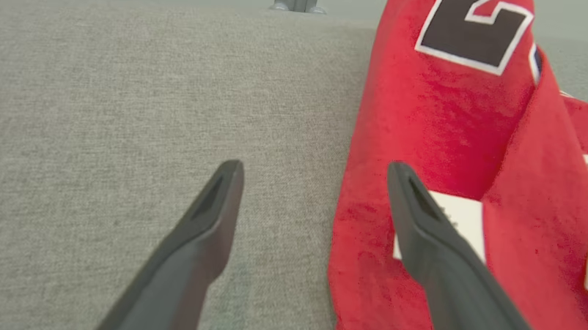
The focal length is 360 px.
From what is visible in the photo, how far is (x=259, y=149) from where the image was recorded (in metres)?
0.186

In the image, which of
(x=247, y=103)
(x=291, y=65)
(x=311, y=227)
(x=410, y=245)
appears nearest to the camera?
(x=410, y=245)

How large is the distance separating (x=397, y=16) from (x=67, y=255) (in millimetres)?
180

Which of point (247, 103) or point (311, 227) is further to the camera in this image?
point (247, 103)

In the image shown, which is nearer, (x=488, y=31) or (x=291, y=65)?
(x=488, y=31)

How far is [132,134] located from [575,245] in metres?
0.199

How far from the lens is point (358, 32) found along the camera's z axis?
0.304 m

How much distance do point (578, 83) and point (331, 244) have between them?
0.318 meters

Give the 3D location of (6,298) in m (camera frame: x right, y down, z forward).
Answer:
(-0.098, 0.046, 0.123)

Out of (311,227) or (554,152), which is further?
(311,227)

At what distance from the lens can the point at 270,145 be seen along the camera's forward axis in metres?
0.190

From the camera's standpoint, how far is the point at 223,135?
0.621ft

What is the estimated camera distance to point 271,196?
168 millimetres

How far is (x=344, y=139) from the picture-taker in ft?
0.663

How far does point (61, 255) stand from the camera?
0.136 metres

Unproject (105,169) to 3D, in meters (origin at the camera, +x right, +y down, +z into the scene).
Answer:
(-0.085, 0.002, 0.163)

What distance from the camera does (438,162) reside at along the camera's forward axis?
153 millimetres

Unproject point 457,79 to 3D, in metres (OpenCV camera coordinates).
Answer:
(0.072, -0.038, 0.152)

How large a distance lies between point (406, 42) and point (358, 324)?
12.7cm

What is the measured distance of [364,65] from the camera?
0.264 m

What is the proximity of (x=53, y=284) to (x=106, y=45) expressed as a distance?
15.9cm

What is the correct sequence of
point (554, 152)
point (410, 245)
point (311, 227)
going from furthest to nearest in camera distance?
point (311, 227) → point (554, 152) → point (410, 245)

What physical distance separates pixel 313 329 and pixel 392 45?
0.434 feet
